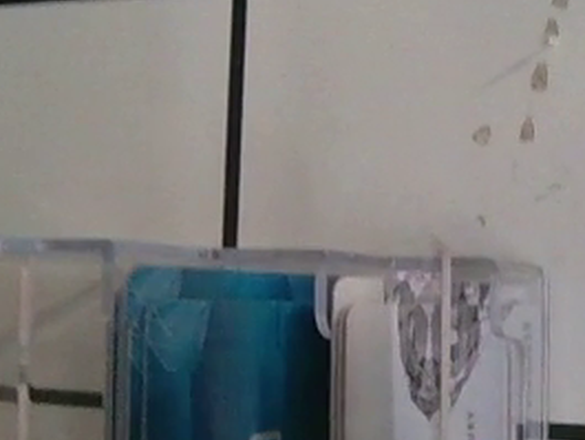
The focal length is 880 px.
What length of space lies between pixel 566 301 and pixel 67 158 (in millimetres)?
126

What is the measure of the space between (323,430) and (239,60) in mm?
99

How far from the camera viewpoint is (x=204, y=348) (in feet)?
0.43

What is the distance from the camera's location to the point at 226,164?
21.0cm

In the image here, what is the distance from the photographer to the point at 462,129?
0.19 meters

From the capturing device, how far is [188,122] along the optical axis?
0.704 ft

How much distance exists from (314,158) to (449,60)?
0.04 m

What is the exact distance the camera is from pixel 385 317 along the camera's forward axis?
0.473ft

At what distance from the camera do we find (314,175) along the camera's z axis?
201 mm

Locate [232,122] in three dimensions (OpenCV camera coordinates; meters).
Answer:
(-0.013, -0.022, 0.210)

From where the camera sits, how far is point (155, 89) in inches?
8.62

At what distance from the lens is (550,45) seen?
183 mm

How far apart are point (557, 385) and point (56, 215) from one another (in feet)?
0.42

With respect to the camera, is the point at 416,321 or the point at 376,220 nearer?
the point at 416,321

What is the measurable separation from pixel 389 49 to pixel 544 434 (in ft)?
0.30

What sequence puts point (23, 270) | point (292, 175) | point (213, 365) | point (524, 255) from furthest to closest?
1. point (23, 270)
2. point (292, 175)
3. point (524, 255)
4. point (213, 365)

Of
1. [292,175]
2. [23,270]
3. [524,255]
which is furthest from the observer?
[23,270]

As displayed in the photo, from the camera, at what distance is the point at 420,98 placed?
0.19 meters

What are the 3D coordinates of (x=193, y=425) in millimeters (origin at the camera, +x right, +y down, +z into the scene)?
(-14, 30, 129)

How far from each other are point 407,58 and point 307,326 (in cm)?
7.7

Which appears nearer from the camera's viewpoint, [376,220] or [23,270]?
[376,220]

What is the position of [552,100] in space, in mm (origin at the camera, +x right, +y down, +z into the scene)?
(55, -25, 181)

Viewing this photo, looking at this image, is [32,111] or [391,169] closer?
[391,169]
